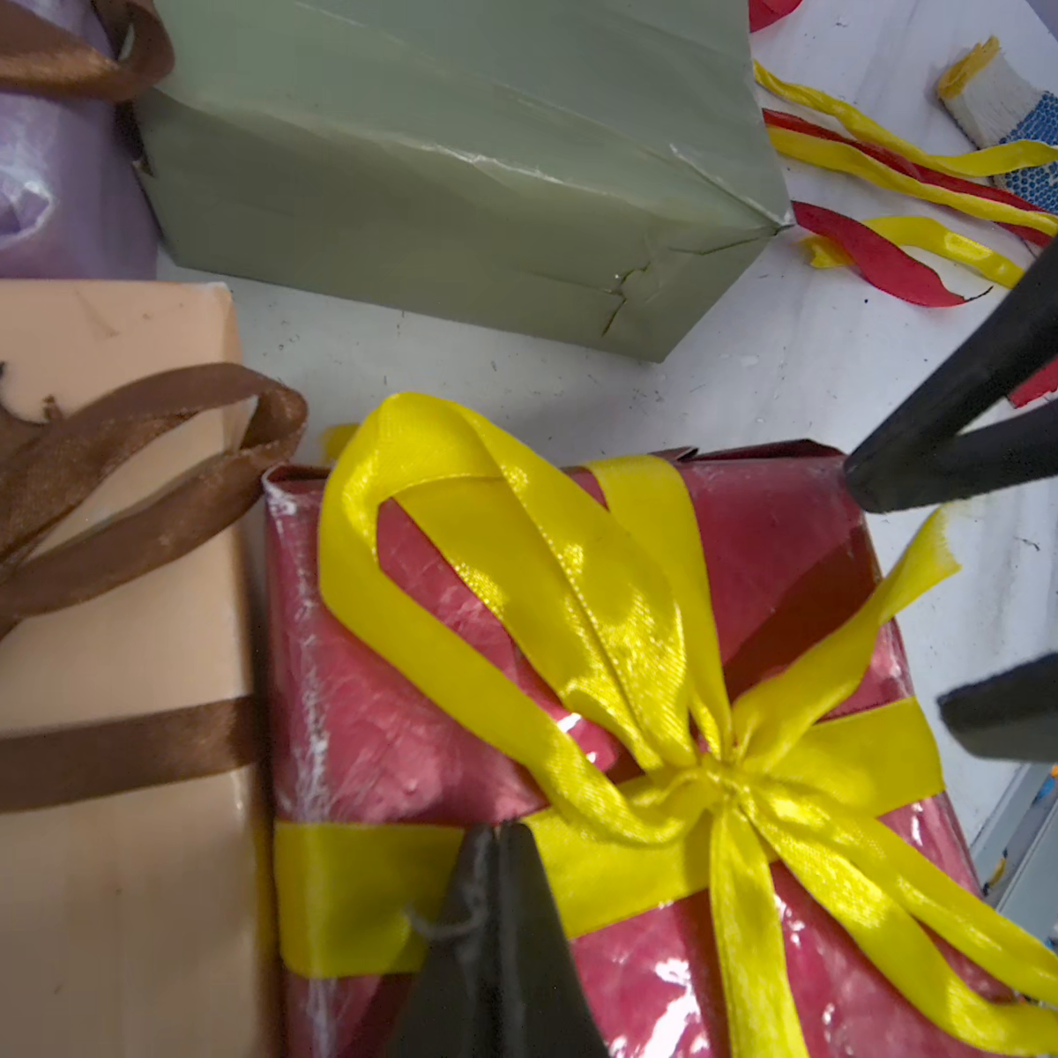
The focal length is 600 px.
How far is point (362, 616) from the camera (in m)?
0.095
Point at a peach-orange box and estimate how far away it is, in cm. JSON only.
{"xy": [115, 662], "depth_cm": 9.7}
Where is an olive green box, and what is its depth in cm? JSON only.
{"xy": [453, 165], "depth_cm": 14.7}
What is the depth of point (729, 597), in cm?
12.2
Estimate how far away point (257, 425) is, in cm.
11.0
